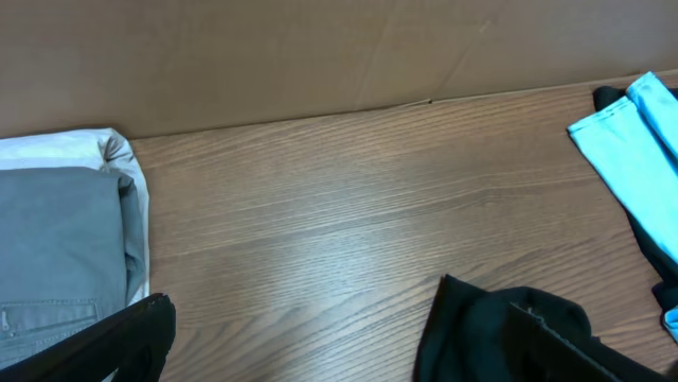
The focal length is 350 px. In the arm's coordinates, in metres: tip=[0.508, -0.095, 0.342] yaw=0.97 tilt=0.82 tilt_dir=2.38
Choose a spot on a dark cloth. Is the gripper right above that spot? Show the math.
Dark cloth: pixel (510, 334)
Going straight down, the gripper lands at: (290, 316)
Offset right in the picture ~ 0.046 m
Offset up in the picture ~ -0.006 m
Picture right, in the arm's axes = (cos(yaw), sin(yaw)) = (cos(0.97), sin(0.97)) = (0.565, 0.825)
Picture up, in the arm's axes = (-sin(yaw), cos(yaw)) = (-0.825, 0.565)
Move = offset right * picture right + offset up * picture up = 0.046 * (0.565, 0.825) + (-0.006) * (-0.825, 0.565) = (0.031, 0.035) m
Target = tip + move = (0.508, -0.095) + (0.031, 0.035) = (0.539, -0.060) m
Length of the move = sqrt(0.031**2 + 0.035**2) = 0.047 m
Lined up (within 0.02 m)? 0.047 >= 0.02, so no
